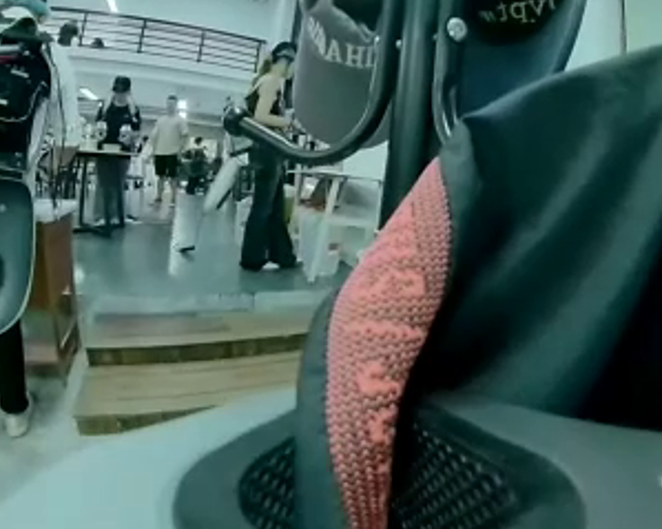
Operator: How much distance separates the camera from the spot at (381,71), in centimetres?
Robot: 16.7cm
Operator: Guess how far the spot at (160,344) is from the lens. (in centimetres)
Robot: 152.9cm
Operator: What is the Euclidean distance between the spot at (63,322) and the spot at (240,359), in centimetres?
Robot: 86.0cm
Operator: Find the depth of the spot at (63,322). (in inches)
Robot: 53.5in
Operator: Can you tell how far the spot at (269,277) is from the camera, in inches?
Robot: 90.5in
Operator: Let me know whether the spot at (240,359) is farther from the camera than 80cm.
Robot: Yep
